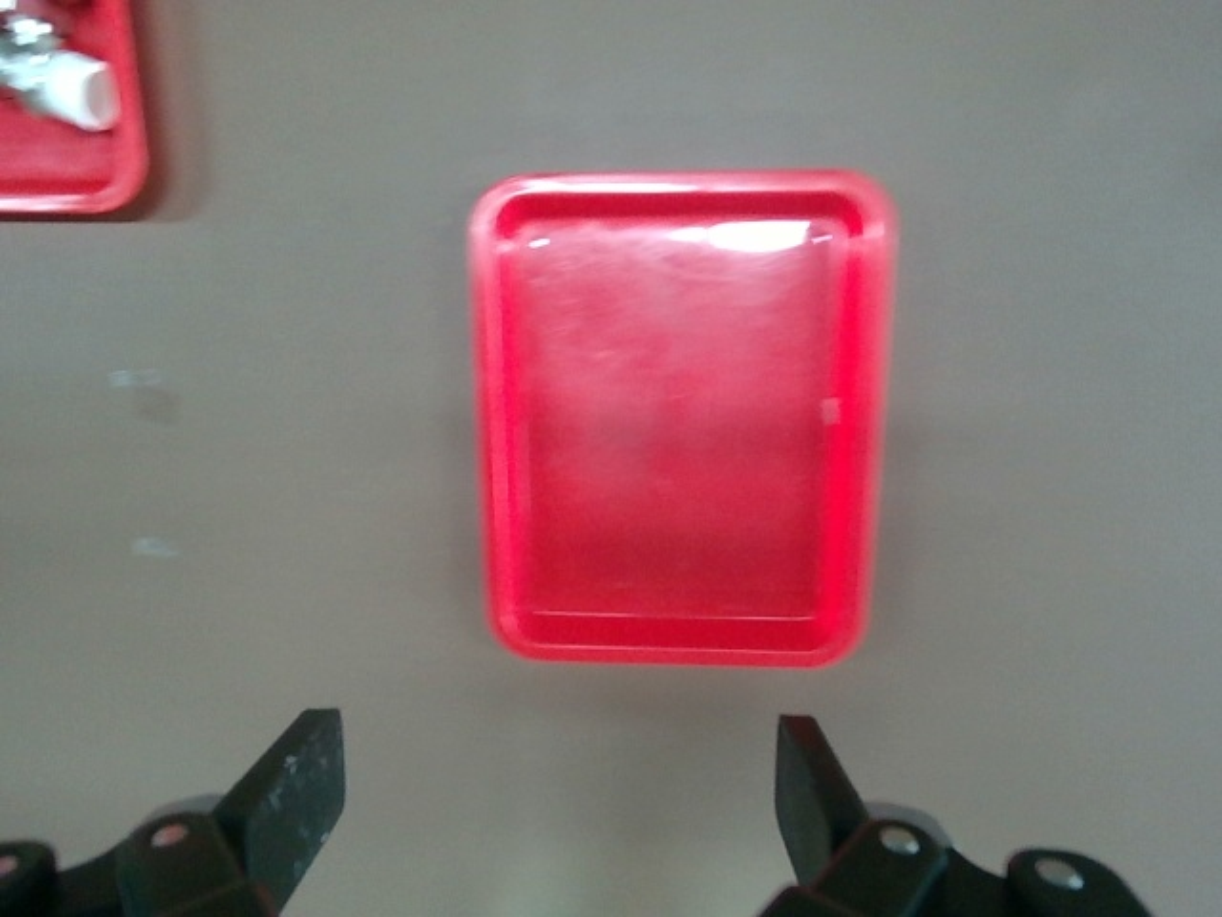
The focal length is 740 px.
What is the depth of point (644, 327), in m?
0.506
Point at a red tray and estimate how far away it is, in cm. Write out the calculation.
Position in the image: (680, 329)
Endpoints: (681, 174), (681, 661)
Size in pixels = 661 - 174 = 487 px
Physical size ≈ 32.9 cm
Distance from the camera = focal length × physical size / size in pixels = 740 × 32.9 / 487 = 50.0 cm
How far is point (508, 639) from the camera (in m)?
0.530
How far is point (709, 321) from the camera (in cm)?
50.2
